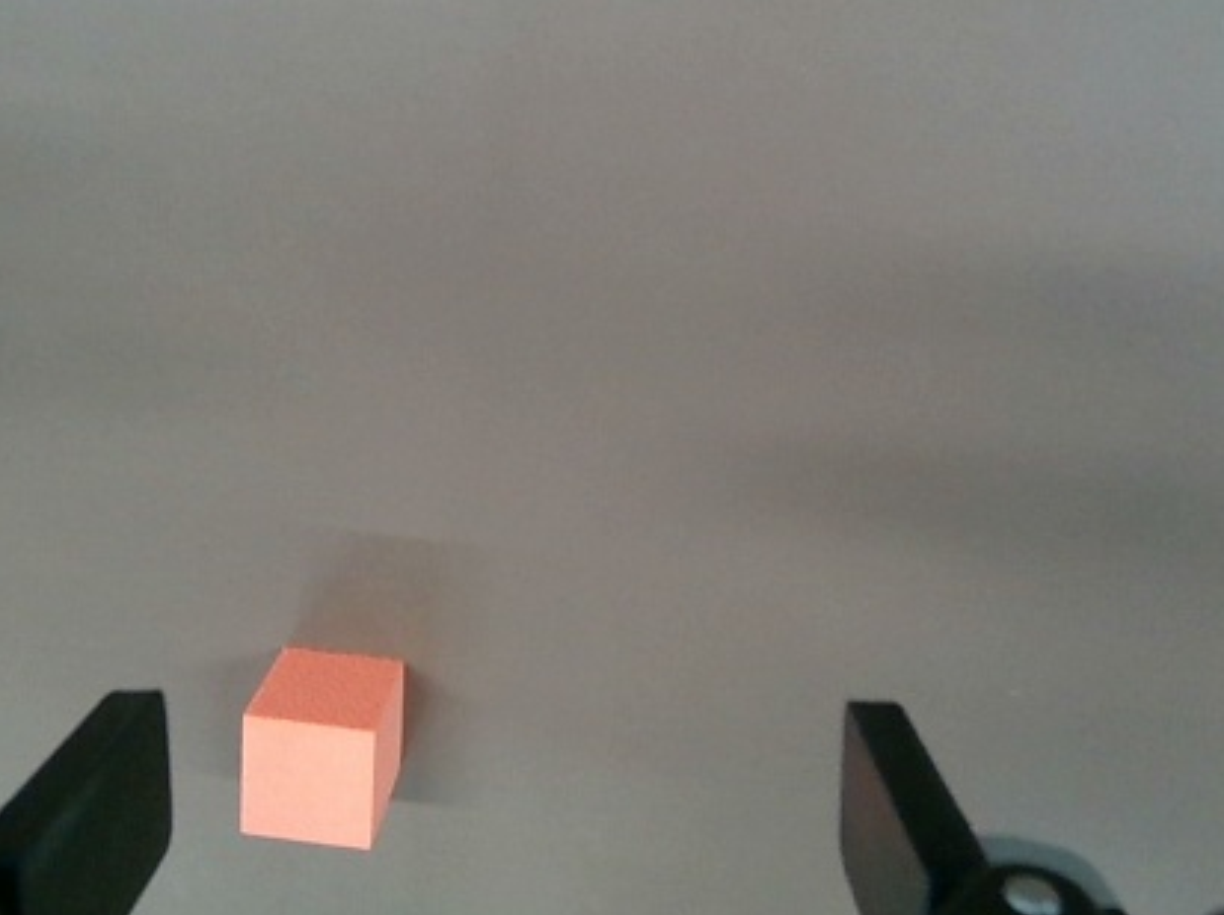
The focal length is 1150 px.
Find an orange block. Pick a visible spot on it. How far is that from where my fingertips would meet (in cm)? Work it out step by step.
Where the fingertips would meet: pixel (515, 720), depth ≈ 16.4 cm
Orange block: pixel (321, 750), depth ≈ 50.9 cm
Forward = object depth − fingertip depth = 50.9 − 16.4 = 34.5 cm
Right of the fingertips ≈ -10.9 cm
Down from the fingertips ≈ 14.0 cm
Distance = √(forward² + right² + down²) = √(34.5² + (-10.9)² + 14.0²) = 38.8 cm
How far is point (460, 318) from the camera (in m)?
0.513
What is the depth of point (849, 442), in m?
0.519
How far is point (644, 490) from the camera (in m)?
0.530
